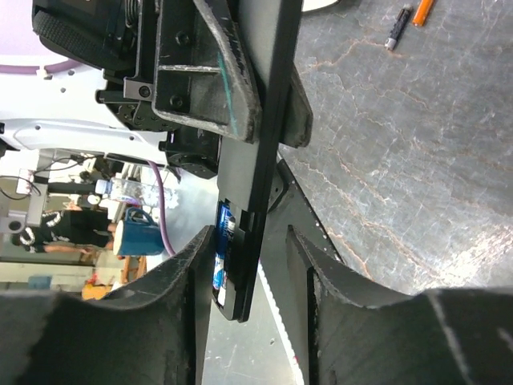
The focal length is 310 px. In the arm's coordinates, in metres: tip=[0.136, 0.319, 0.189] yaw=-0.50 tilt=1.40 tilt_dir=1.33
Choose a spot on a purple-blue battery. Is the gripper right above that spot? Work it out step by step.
Purple-blue battery: pixel (225, 228)
Where the gripper would land: (441, 262)
Offset right in the picture ~ 0.003 m
Offset up in the picture ~ -0.002 m
Picture right, in the arm's axes = (cos(yaw), sin(yaw)) = (cos(-0.50), sin(-0.50)) = (0.878, -0.479)
Picture up, in the arm's axes = (-sin(yaw), cos(yaw)) = (0.479, 0.878)
Move = offset right * picture right + offset up * picture up = 0.003 * (0.878, -0.479) + (-0.002) * (0.479, 0.878) = (0.002, -0.003) m
Goal = tip + move = (0.136, 0.319) + (0.002, -0.003) = (0.138, 0.316) m
Length of the move = sqrt(0.002**2 + (-0.003)**2) = 0.004 m
Lined up (within 0.02 m)? 0.004 < 0.02, so yes
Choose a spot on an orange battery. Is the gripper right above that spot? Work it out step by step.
Orange battery: pixel (418, 18)
Where the gripper would land: (441, 262)
Offset right in the picture ~ 0.036 m, ignoring height (the point only appears left of the landing spot because of the viewpoint)
Offset up in the picture ~ 0.222 m
Picture right, in the arm's axes = (cos(yaw), sin(yaw)) = (cos(-0.50), sin(-0.50)) = (0.878, -0.479)
Picture up, in the arm's axes = (-sin(yaw), cos(yaw)) = (0.479, 0.878)
Move = offset right * picture right + offset up * picture up = 0.036 * (0.878, -0.479) + 0.222 * (0.479, 0.878) = (0.138, 0.178) m
Goal = tip + move = (0.136, 0.319) + (0.138, 0.178) = (0.274, 0.497) m
Length of the move = sqrt(0.138**2 + 0.178**2) = 0.225 m
Lined up (within 0.02 m)? 0.225 >= 0.02, so no
